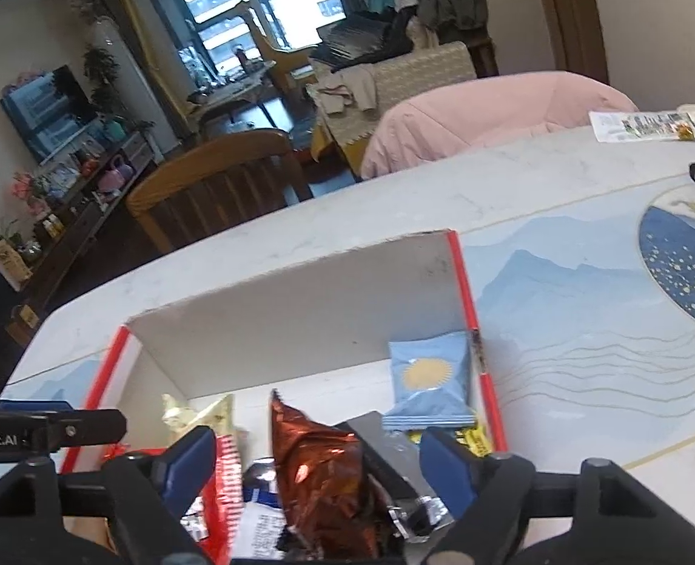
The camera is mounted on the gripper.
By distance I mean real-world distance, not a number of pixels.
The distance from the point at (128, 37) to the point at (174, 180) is 410.5cm.
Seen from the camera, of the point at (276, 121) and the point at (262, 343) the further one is the point at (276, 121).
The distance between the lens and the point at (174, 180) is 101.9cm.
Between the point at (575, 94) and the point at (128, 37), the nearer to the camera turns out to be the point at (575, 94).
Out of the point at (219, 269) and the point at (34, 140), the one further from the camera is the point at (34, 140).
